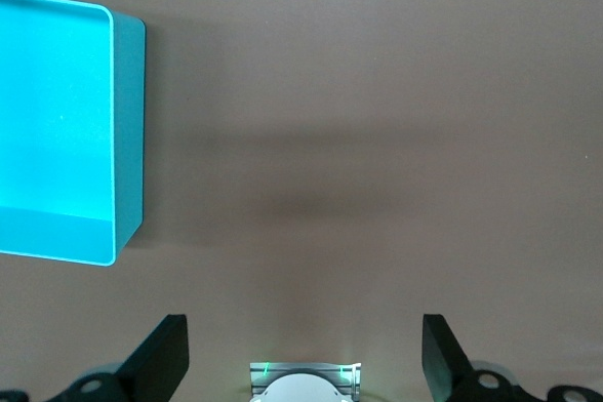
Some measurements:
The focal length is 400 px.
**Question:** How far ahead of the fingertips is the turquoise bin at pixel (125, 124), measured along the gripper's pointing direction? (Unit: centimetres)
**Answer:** 33.9

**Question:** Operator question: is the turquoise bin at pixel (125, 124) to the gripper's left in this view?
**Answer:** Yep.

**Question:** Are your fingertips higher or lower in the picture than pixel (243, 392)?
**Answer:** Higher.

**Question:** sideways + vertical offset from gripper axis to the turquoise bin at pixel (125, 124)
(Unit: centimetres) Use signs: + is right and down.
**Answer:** -24.8, -9.0

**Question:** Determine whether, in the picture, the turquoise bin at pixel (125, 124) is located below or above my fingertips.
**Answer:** Above.

